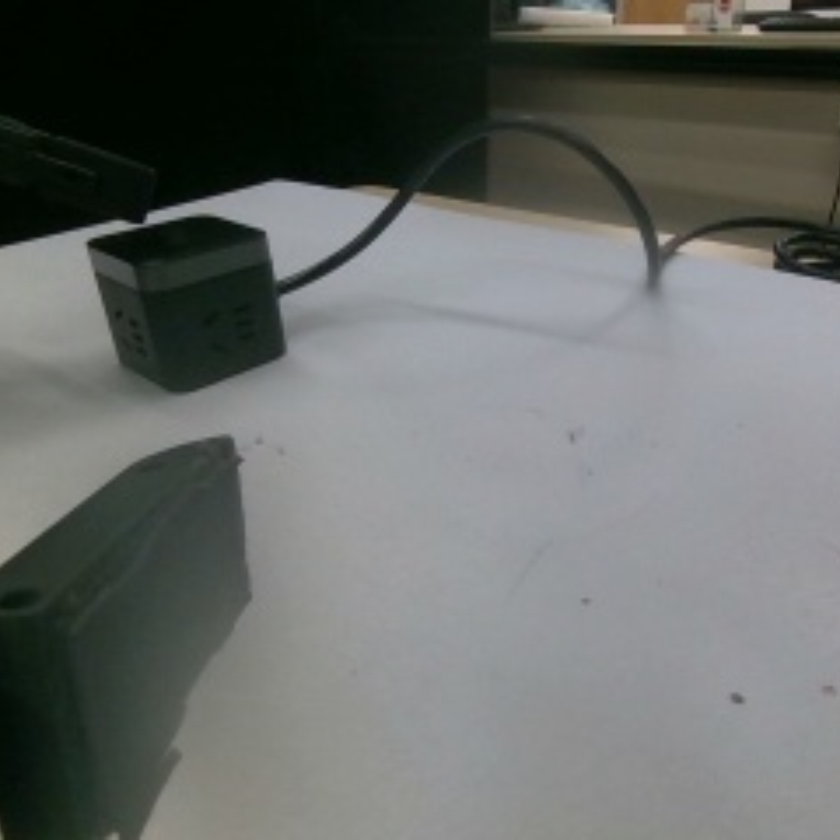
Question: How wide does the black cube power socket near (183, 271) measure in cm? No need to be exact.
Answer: approx. 7 cm

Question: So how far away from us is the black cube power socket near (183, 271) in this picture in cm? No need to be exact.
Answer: approx. 30 cm

